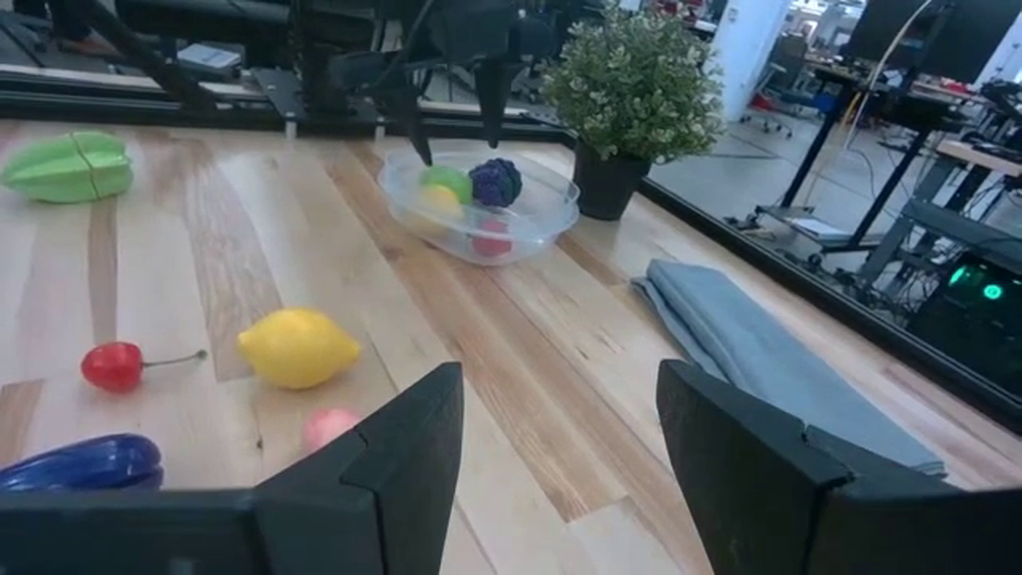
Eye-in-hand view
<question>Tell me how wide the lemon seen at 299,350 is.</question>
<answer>~4.4 centimetres.</answer>
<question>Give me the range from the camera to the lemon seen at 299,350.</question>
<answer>~26.6 centimetres.</answer>
